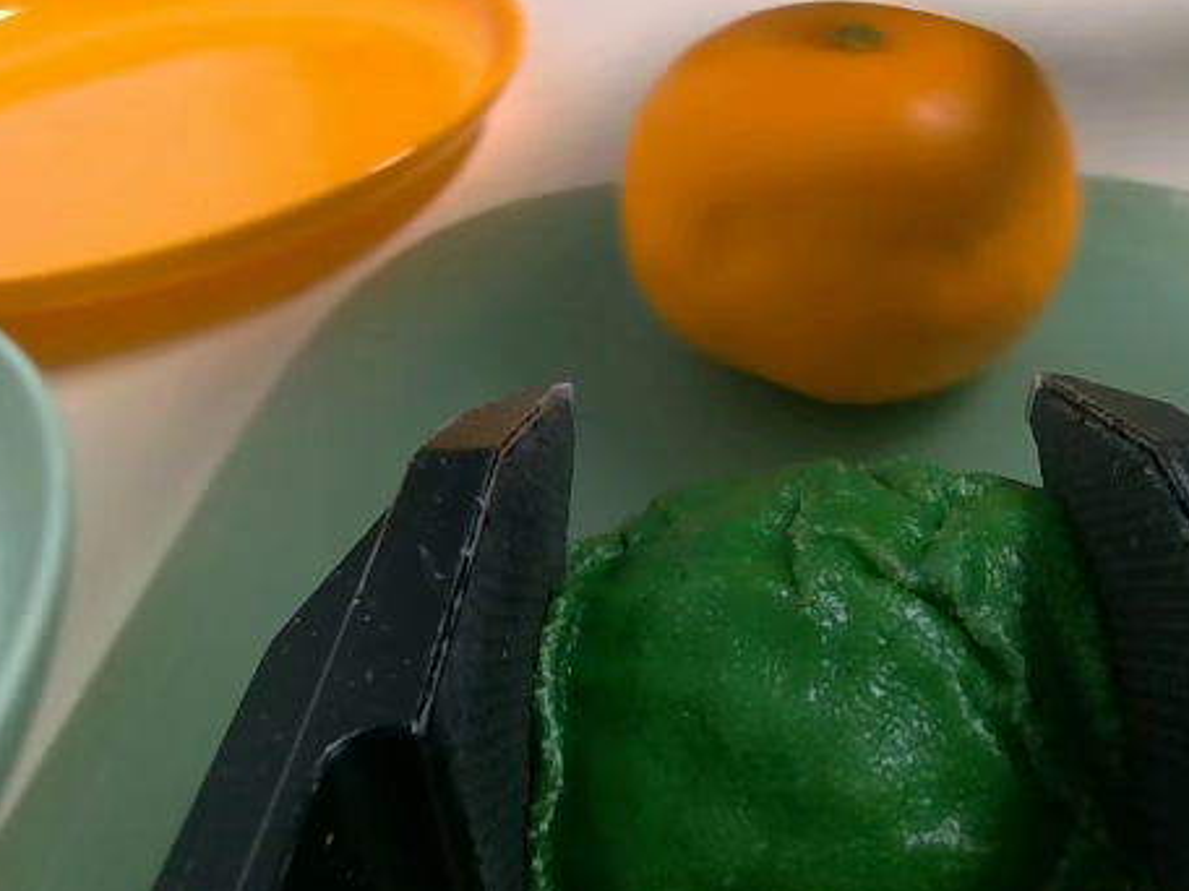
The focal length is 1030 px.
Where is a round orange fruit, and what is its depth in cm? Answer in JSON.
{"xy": [851, 191], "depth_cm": 14.8}
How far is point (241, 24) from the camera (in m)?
0.339
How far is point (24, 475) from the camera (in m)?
0.163
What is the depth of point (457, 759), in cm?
6.3
